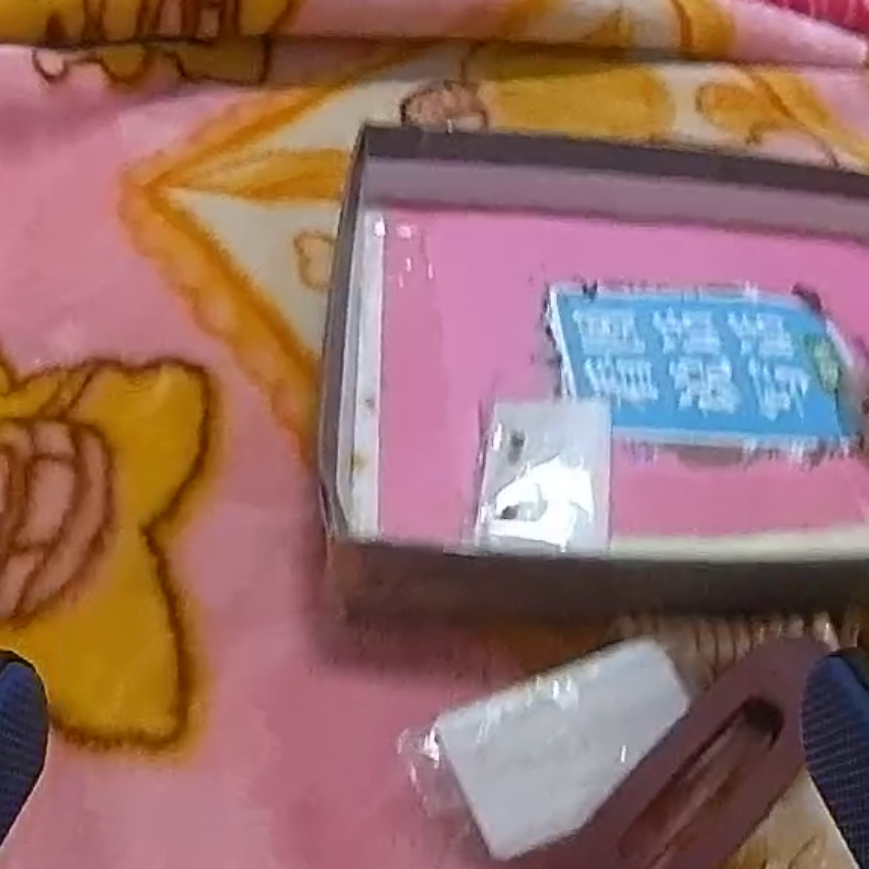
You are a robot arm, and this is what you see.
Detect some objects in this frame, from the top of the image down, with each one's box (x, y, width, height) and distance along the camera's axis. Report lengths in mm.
blue printed card: [548, 284, 310, 170]; 344 mm
white card: [428, 640, 263, 220]; 213 mm

